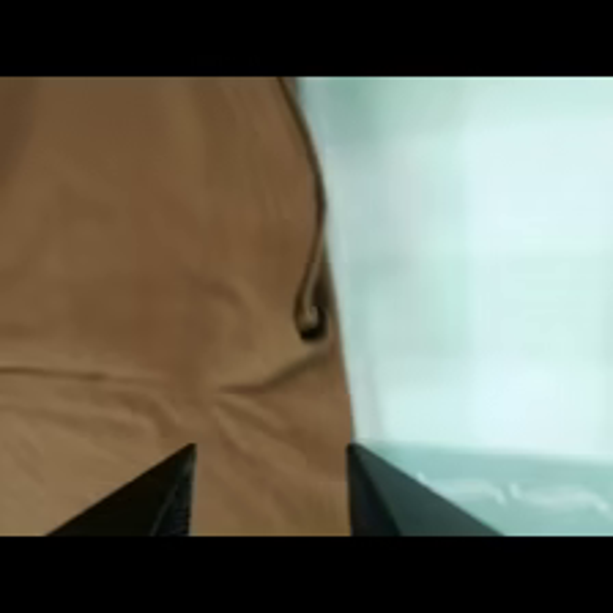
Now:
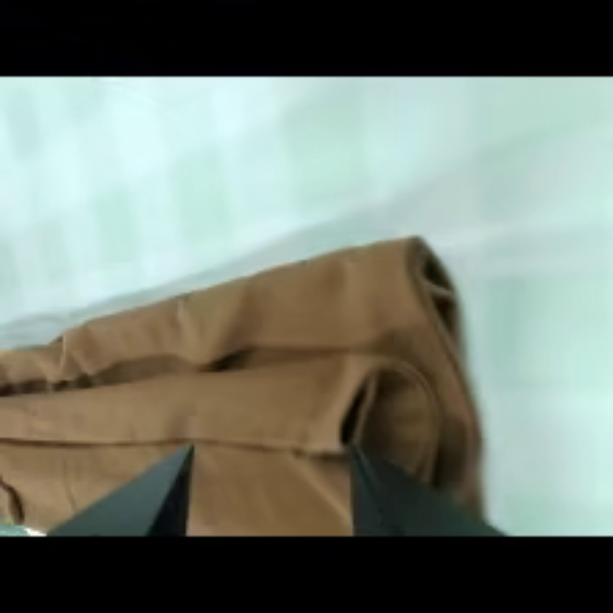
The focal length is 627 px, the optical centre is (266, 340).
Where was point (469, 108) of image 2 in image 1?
out of view
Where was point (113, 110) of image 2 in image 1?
out of view
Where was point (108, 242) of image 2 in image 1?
out of view
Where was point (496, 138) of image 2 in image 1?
out of view
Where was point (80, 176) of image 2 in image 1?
out of view
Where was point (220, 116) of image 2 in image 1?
out of view
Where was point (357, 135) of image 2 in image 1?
out of view
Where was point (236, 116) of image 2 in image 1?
out of view
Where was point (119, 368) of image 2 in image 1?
out of view
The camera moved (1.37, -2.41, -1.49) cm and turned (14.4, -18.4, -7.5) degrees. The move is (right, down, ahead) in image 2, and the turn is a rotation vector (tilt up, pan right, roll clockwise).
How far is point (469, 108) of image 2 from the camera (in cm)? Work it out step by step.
Match in image 1: out of view, so can't triangulate
Depth by eye ≈ 20.2 cm
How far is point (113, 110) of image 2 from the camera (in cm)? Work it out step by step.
Match in image 1: out of view, so can't triangulate
Depth by eye ≈ 33.2 cm
